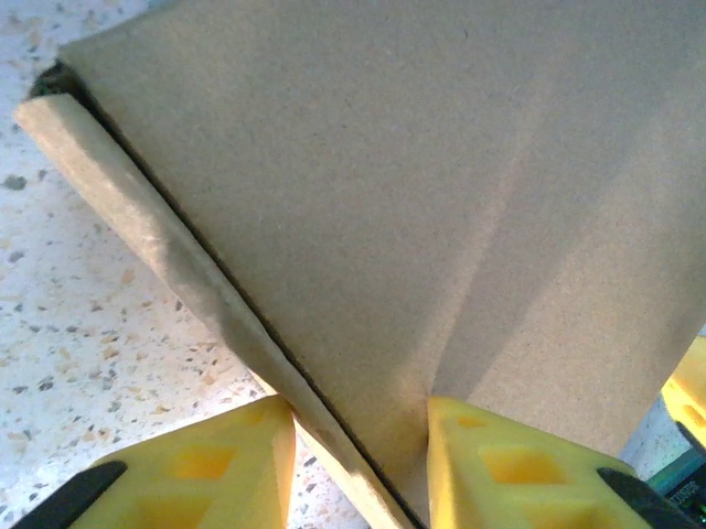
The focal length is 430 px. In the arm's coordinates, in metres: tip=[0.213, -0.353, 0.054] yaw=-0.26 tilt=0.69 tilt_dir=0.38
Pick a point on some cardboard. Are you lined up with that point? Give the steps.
Cardboard: pixel (320, 140)
Going straight down, the gripper lands at: (354, 418)
Gap right in the image ≈ -0.005 m
Gap up in the image ≈ 0.061 m
Image right, in the arm's axes = (cos(yaw), sin(yaw)) = (cos(-0.26), sin(-0.26)) = (0.966, -0.257)
Image up, in the arm's axes = (-sin(yaw), cos(yaw)) = (0.257, 0.966)
Move = gap right × image right + gap up × image up = -0.005 × (0.966, -0.257) + 0.061 × (0.257, 0.966) = (0.011, 0.060) m
New position = tip + move = (0.213, -0.353) + (0.011, 0.060) = (0.224, -0.293) m
Length of the move = √(0.011² + 0.060²) = 0.061 m
Lined up (within 0.02 m)? 0.061 ≥ 0.02, so no
